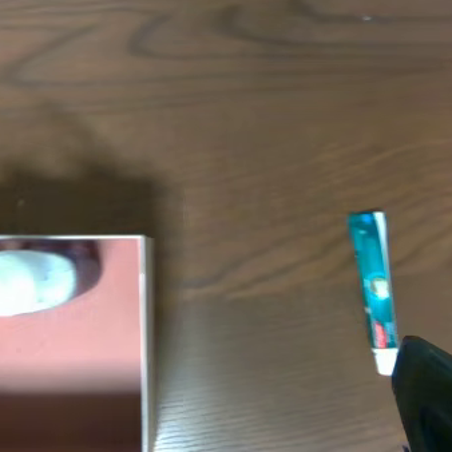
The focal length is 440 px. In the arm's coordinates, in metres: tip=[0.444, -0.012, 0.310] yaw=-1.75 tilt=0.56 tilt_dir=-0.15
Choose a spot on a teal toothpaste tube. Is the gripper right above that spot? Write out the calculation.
Teal toothpaste tube: pixel (368, 232)
Spot straight below the gripper: (188, 291)
Gap right in the picture ≈ 0.168 m
Gap up in the picture ≈ 0.056 m
Picture right, in the arm's axes = (cos(yaw), sin(yaw)) = (cos(-1.75), sin(-1.75)) = (-0.178, -0.984)
Picture up, in the arm's axes = (-sin(yaw), cos(yaw)) = (0.984, -0.178)
Move = gap right · picture right + gap up · picture up = 0.168 · (-0.178, -0.984) + 0.056 · (0.984, -0.178) = (0.025, -0.175) m
Goal = tip + move = (0.444, -0.012) + (0.025, -0.175) = (0.469, -0.187) m
Distance to move = √(0.025² + (-0.175)²) = 0.177 m
Lined up (within 0.02 m)? 0.177 ≥ 0.02, so no
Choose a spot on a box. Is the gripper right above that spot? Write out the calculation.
Box: pixel (66, 400)
Spot straight below the gripper: (188, 291)
Gap right in the picture ≈ -0.113 m
Gap up in the picture ≈ -0.101 m
Picture right, in the arm's axes = (cos(yaw), sin(yaw)) = (cos(-1.75), sin(-1.75)) = (-0.178, -0.984)
Picture up, in the arm's axes = (-sin(yaw), cos(yaw)) = (0.984, -0.178)
Move = gap right · picture right + gap up · picture up = -0.113 · (-0.178, -0.984) + (-0.101) · (0.984, -0.178) = (-0.079, 0.129) m
Goal = tip + move = (0.444, -0.012) + (-0.079, 0.129) = (0.365, 0.117) m
Distance to move = √((-0.079)² + 0.129²) = 0.151 m
Lined up (within 0.02 m)? 0.151 ≥ 0.02, so no
